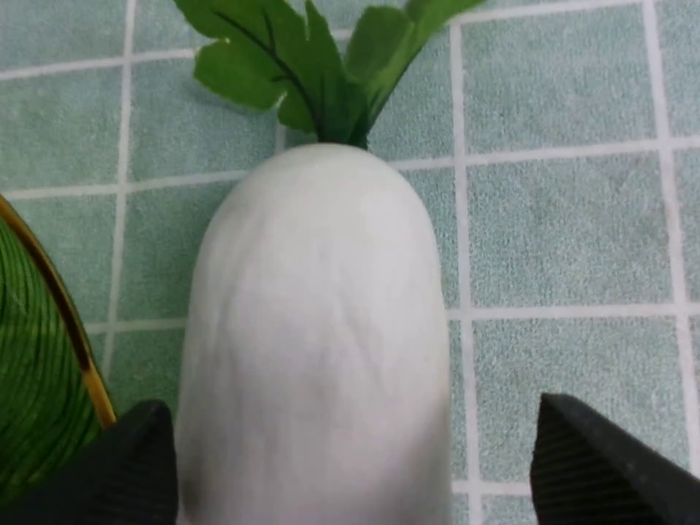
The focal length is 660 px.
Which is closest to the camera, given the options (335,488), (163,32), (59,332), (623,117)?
(335,488)

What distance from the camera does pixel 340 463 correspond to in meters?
0.109

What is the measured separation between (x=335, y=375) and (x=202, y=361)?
0.026 meters

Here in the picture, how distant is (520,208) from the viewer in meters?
0.161

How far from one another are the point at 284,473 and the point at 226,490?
0.038ft

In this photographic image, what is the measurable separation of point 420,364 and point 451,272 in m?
0.052

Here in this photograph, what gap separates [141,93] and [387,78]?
7.2 cm

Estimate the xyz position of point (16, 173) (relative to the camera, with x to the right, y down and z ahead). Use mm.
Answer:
(-97, -26, 190)

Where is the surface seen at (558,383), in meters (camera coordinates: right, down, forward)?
(0.047, 0.027, 0.151)

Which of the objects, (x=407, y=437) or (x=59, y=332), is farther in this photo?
(x=59, y=332)

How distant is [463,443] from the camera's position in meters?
0.153

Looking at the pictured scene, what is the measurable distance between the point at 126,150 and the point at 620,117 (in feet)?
0.425

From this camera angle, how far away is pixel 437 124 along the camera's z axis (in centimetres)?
17.0

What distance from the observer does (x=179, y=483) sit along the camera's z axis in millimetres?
119

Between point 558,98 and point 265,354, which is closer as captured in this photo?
point 265,354

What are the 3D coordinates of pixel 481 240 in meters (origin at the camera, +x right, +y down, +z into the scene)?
(0.032, -0.005, 0.162)

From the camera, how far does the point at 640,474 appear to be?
8.7cm

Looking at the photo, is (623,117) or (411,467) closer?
(411,467)

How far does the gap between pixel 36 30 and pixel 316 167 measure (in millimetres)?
126

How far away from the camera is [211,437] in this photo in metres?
0.117

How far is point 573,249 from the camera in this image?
0.157 metres

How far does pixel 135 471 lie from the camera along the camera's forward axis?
98mm

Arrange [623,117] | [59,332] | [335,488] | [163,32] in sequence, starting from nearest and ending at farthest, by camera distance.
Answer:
[335,488], [59,332], [623,117], [163,32]
